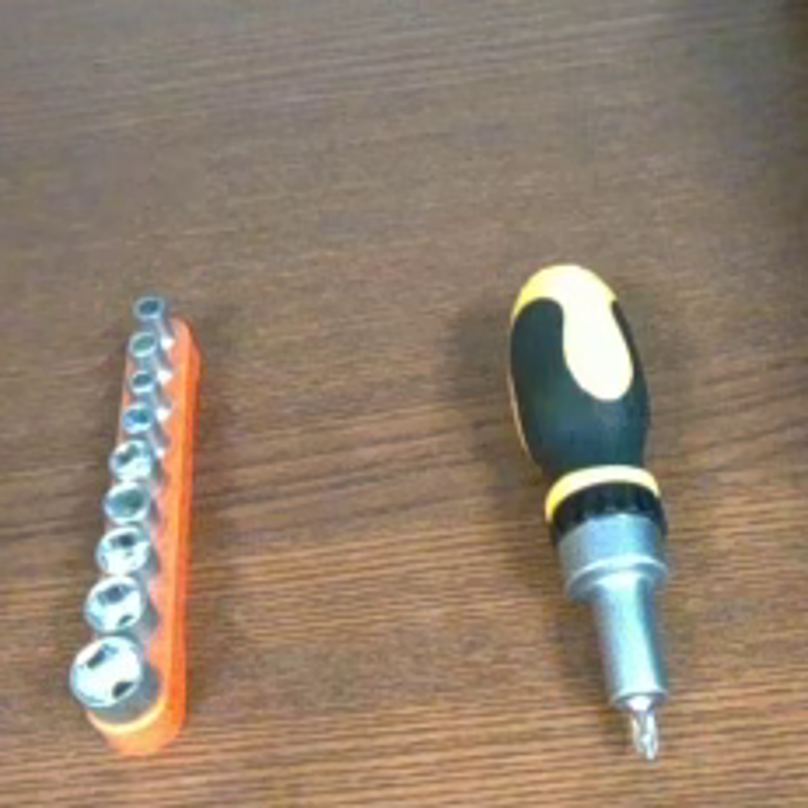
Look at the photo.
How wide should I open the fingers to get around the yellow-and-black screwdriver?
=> From the image, the width of the yellow-and-black screwdriver is estimated at 2.3 centimeters.
